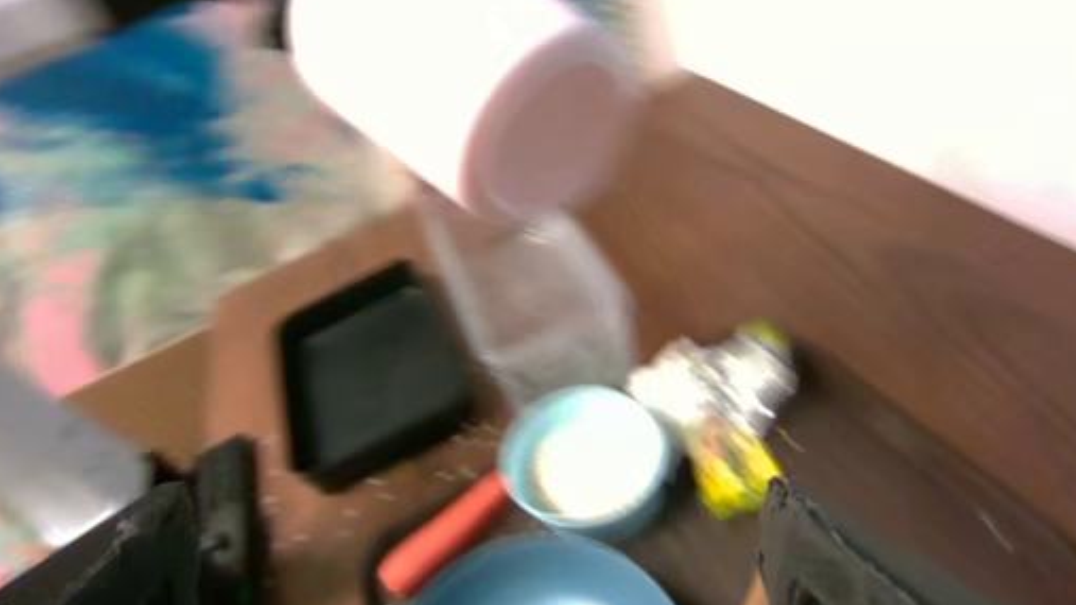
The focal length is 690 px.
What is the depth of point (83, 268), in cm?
97.3
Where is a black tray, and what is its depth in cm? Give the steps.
Location: (374, 364)
Endpoints: (286, 417), (453, 334)
Size in pixels = √((453 − 286)² + (417 − 334)²) = 186 px
Real size ≈ 19.5 cm
Distance = focal length × real size / size in pixels = 690 × 19.5 / 186 = 72.3 cm
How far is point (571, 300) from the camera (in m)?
0.725
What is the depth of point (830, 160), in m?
0.759
